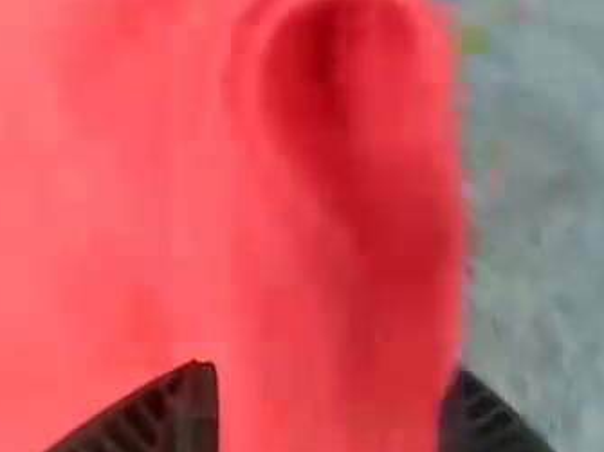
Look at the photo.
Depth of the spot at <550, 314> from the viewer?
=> Estimated at 0.180 meters.
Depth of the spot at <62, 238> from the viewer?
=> Estimated at 0.155 meters.
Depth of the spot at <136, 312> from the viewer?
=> Estimated at 0.157 meters.
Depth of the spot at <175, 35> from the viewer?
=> Estimated at 0.150 meters.
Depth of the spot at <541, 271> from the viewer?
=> Estimated at 0.178 meters.
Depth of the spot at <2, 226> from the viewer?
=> Estimated at 0.153 meters.
